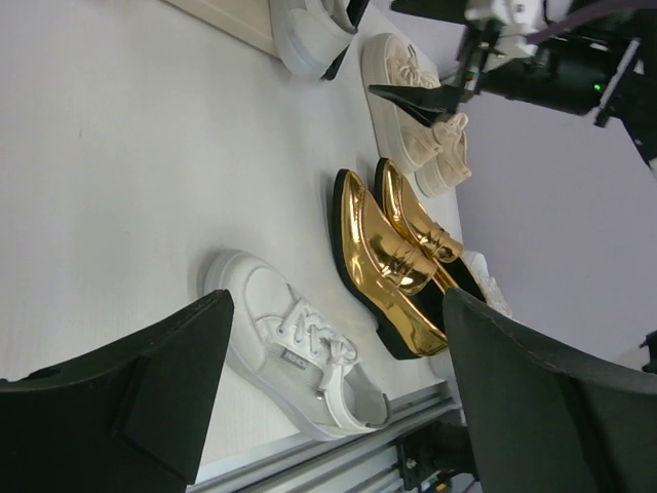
- Is pixel <201, 387> more than 0.2 m from where the picture was taken? Return a boolean.
- false
- Give the depth of pixel <337, 315> relative to the camera. Report lengths in metres. No need to be exact. Use a full sentence.
- Judging by eye, pixel <337, 315> is 0.51 m from the camera.
- Estimate the camera's range to pixel <304, 161>. Report lengths in metres. No need to be exact. Use a full sentence.
- From the viewpoint of this photo, pixel <304, 161> is 0.51 m away.
- Is pixel <621, 17> more than 0.1 m from where the picture was taken? Return a boolean.
- true
